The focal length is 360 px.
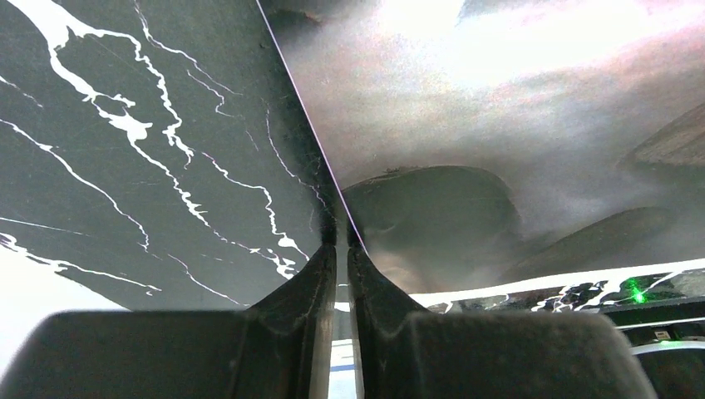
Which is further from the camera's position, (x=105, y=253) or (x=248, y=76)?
(x=105, y=253)

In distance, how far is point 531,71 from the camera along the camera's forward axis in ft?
0.264

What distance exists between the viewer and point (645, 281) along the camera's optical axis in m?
0.171

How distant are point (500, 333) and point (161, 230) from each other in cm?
13.5

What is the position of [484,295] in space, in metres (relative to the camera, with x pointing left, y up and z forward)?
(-0.069, -0.046, 0.178)

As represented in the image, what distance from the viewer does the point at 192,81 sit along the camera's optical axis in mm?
87

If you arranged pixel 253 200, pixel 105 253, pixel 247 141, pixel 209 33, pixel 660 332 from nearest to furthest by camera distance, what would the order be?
1. pixel 209 33
2. pixel 247 141
3. pixel 253 200
4. pixel 105 253
5. pixel 660 332

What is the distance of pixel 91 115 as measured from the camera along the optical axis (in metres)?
0.095

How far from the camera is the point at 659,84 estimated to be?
8.4cm

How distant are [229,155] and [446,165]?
0.064m

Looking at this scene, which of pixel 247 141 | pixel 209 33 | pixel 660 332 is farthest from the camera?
pixel 660 332

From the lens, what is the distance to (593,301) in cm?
18.7

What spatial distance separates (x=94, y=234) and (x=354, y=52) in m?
0.125

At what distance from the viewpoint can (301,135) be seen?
100 mm

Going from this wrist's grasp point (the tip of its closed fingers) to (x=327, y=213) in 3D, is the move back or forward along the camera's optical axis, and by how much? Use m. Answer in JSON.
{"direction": "back", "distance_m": 0.021}

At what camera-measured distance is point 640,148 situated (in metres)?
0.101

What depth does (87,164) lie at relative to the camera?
0.356ft

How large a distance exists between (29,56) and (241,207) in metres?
0.067

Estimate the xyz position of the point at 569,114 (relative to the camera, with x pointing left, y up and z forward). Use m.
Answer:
(-0.057, 0.023, 0.091)

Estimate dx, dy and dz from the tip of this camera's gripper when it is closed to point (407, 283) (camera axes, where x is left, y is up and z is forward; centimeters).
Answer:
(-3.1, -2.0, 1.9)

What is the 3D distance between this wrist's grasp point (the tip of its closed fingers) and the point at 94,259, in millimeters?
106

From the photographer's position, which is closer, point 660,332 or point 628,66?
point 628,66

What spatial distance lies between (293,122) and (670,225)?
0.464 feet

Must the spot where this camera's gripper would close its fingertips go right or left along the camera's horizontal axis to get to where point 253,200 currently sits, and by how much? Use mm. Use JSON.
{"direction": "left", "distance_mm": 29}

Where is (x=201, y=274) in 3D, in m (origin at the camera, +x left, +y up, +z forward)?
(0.066, -0.033, 0.164)

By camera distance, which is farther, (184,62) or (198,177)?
(198,177)
